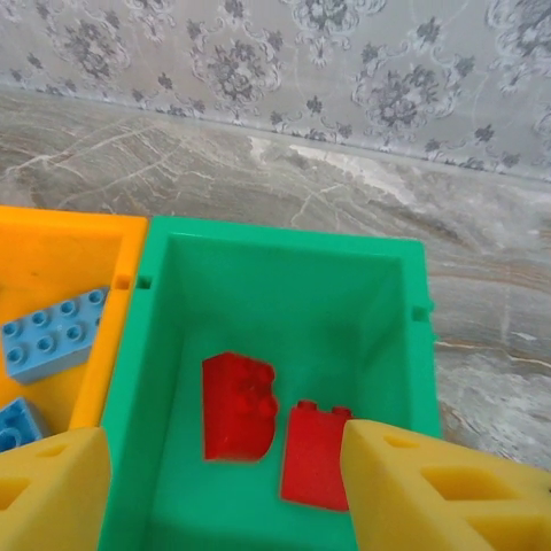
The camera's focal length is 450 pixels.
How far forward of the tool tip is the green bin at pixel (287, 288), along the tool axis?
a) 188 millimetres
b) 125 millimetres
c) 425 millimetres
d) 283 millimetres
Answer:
b
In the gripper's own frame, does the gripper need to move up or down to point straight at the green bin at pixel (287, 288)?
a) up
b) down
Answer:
b
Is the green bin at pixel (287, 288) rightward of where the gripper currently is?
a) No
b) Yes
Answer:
b
